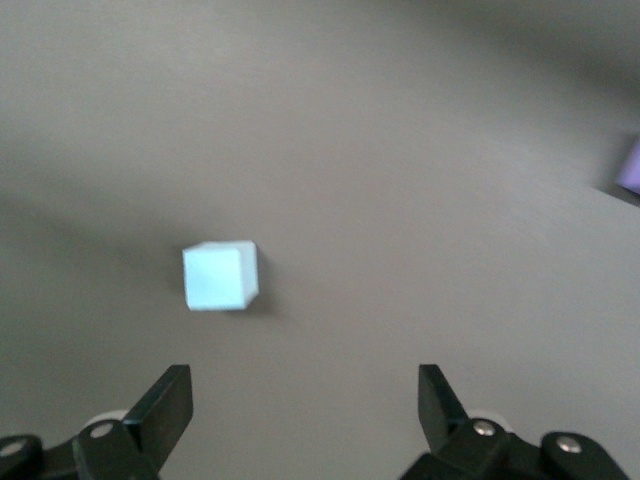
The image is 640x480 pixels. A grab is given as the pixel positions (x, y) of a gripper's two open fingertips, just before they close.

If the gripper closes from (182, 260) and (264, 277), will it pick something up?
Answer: Yes

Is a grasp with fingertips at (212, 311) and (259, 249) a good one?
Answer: Yes

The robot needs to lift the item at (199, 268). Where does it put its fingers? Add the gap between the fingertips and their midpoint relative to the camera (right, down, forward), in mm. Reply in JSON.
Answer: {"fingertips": [[193, 242], [253, 303]], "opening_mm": 87, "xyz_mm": [-101, 32, 395]}

